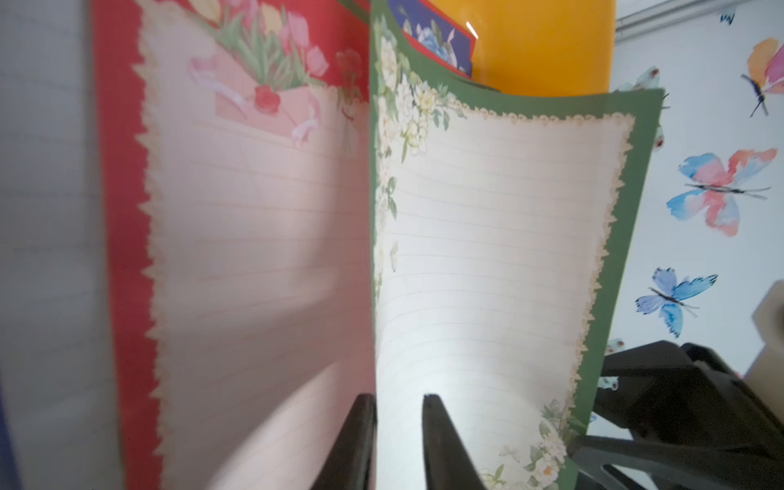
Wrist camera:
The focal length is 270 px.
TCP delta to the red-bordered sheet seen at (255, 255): left 4.3 cm, up 4.9 cm, forward 1.1 cm
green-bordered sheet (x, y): (487, 255)
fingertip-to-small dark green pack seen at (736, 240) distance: no small dark green pack in view
